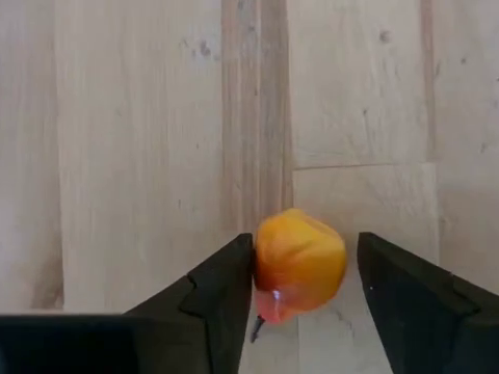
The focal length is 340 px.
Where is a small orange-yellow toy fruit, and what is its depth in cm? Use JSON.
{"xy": [301, 254], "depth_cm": 9.3}
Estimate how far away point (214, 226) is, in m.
0.126
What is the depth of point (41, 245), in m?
0.141
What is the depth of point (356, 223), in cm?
11.6
